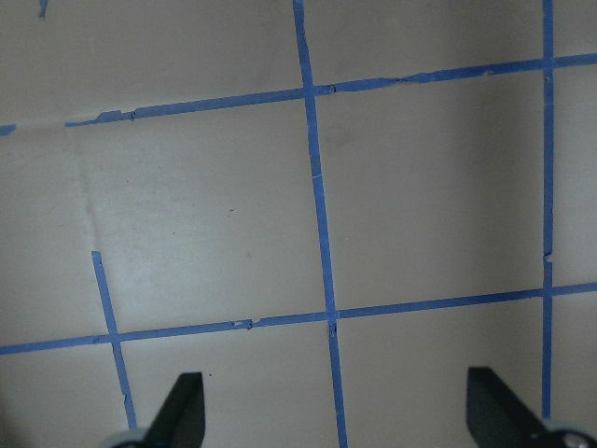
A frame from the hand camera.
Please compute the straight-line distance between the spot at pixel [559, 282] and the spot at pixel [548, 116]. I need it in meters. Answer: 0.180 m.
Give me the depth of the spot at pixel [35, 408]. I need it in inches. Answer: 20.0 in.
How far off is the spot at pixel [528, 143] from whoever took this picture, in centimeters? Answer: 44.2 cm.
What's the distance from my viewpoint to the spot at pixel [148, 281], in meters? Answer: 0.475 m.
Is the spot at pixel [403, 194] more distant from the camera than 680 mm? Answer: No.
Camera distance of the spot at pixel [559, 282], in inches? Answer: 18.6 in.
